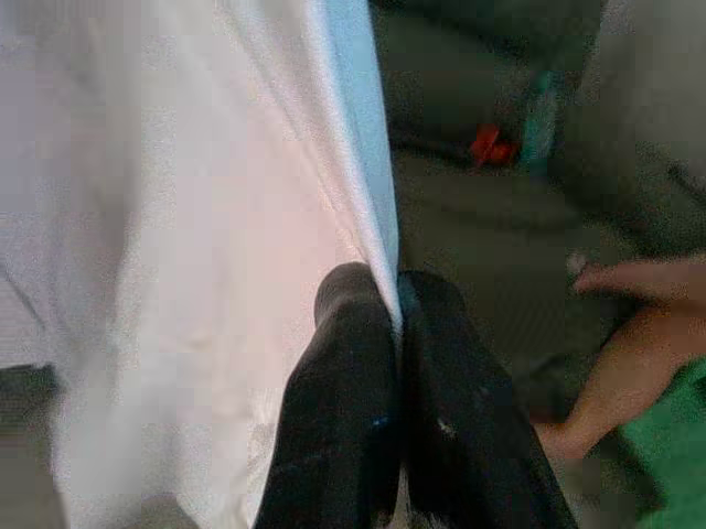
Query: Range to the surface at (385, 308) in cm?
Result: 7.4 cm
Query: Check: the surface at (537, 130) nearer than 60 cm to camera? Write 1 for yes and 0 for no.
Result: 0
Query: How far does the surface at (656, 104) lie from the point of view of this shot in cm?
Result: 89.1 cm
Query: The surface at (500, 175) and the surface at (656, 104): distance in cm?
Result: 35.8 cm
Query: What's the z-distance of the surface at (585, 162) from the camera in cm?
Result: 94.4 cm
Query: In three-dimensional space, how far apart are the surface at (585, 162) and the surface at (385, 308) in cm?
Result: 102.3 cm
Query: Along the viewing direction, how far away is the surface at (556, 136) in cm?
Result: 99.0 cm
